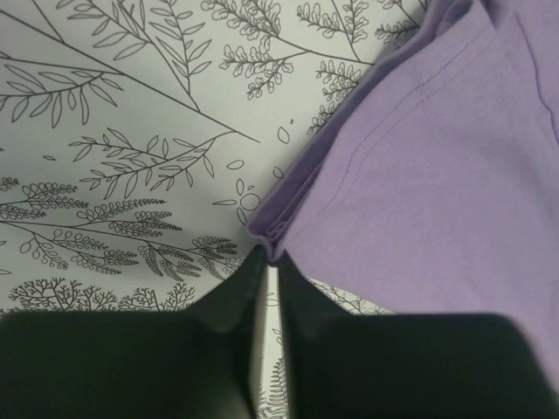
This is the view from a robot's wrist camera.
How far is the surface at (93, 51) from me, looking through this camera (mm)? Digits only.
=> 93
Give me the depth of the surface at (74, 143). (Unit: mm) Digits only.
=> 103
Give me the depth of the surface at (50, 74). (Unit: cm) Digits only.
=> 9.2
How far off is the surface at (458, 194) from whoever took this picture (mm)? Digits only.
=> 176
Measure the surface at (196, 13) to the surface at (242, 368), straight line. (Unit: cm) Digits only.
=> 9.5
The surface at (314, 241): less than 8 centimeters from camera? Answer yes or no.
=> No.
